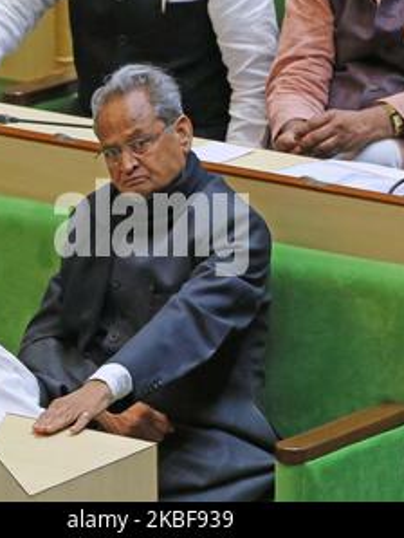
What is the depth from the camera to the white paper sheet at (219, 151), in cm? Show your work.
Edge pixels: (192, 146), (251, 152)
Actual span across the line of sight ≈ 11.3 cm
Apparent span = √((251 − 192)² + (152 − 146)²) = 59 px
Focal length ≈ 5600 px
Distance from the camera = focal length × actual span ÷ apparent span = 5600 × 11.3 ÷ 59 = 1072.5 cm
